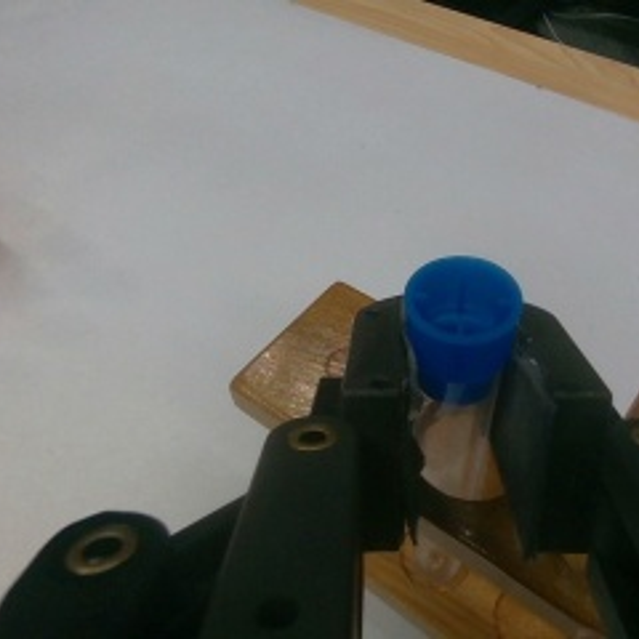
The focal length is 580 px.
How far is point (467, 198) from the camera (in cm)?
28.0
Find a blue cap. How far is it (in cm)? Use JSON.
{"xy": [461, 302], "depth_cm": 8.4}
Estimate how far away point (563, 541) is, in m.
0.077
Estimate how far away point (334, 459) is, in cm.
6.6
